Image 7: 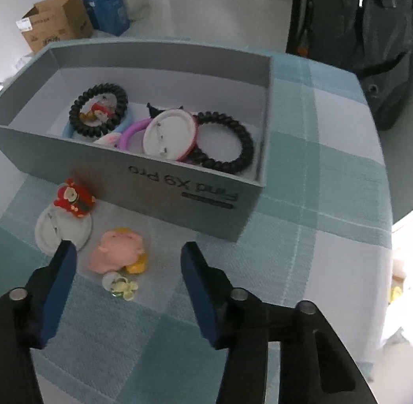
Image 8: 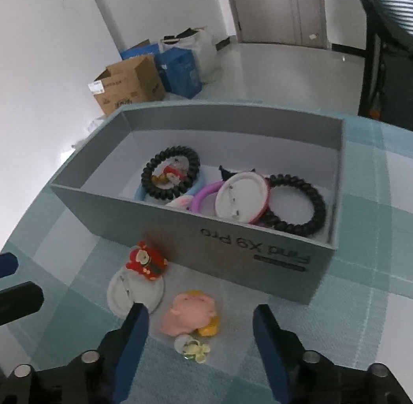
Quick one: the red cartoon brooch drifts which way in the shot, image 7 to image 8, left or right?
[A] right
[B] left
A
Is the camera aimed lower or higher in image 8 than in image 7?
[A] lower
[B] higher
B
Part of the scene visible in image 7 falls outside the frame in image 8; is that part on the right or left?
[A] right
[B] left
A
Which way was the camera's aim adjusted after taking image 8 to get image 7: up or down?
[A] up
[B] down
B
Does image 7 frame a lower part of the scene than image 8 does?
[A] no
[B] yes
B
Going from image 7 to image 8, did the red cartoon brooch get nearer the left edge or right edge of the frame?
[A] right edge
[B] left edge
A
